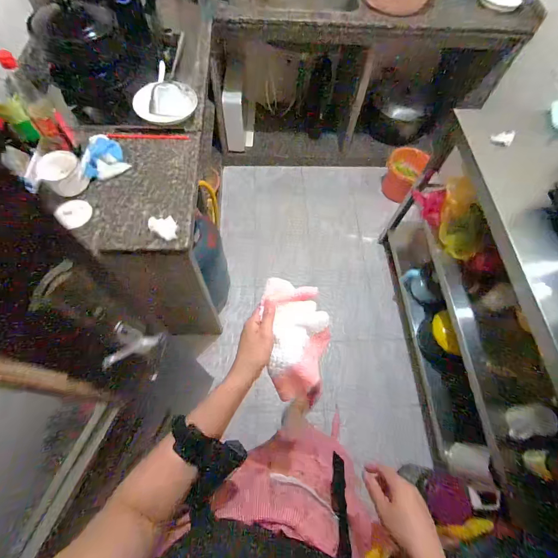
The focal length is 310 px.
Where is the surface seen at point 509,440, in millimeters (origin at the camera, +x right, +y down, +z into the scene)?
(706, 495, 930)

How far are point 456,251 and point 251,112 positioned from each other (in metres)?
1.365

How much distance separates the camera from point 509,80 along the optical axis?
1.527 metres

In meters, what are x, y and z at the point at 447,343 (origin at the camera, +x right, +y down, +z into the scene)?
(0.652, 0.249, 1.175)

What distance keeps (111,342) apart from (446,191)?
1.196m

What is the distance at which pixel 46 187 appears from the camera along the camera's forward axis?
0.738 m

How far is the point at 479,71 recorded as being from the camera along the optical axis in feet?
4.969

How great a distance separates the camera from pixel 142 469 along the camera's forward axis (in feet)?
1.195

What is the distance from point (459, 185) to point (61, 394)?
126.1cm

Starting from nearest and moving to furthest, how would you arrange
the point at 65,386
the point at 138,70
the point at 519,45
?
the point at 65,386 → the point at 138,70 → the point at 519,45

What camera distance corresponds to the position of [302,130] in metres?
1.858

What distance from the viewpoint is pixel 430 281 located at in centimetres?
132.6

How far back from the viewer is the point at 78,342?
17.65 inches

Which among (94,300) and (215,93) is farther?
(215,93)

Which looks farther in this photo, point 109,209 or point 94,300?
point 109,209

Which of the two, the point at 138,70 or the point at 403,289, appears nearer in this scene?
the point at 138,70

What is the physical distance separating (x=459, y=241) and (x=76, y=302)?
1188 millimetres

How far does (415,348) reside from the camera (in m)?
1.355

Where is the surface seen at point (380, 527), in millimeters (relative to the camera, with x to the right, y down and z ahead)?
(145, 356, 435)

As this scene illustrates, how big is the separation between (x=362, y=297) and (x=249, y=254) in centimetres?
72.9

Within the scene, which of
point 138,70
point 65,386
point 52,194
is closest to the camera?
point 65,386

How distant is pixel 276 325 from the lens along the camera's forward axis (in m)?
0.450

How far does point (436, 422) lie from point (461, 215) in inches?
32.06
